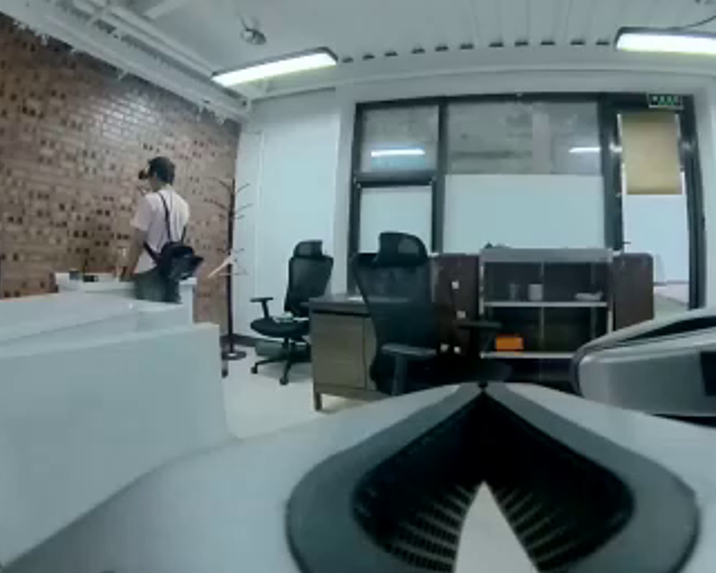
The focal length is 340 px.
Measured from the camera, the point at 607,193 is 2.34 metres away.
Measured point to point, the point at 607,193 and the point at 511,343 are 1.81 metres apart.
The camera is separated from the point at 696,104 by 1.69 metres.
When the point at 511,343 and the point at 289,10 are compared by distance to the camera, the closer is the point at 511,343.
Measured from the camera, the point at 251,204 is 3.76 metres away.
